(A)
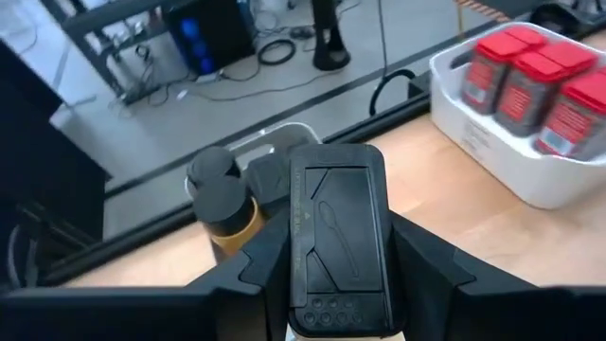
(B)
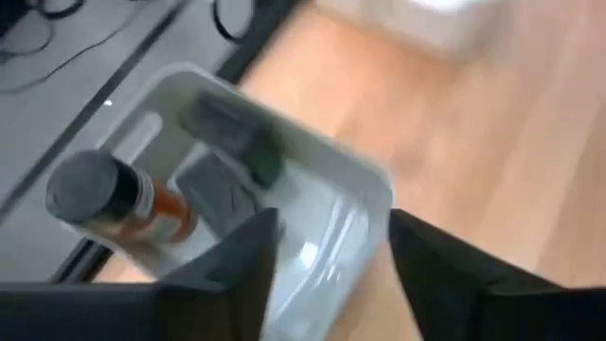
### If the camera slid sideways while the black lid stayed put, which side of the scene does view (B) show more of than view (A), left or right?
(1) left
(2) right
2

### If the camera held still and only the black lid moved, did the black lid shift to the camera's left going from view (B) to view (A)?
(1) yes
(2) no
2

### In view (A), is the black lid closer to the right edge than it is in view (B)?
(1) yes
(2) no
1

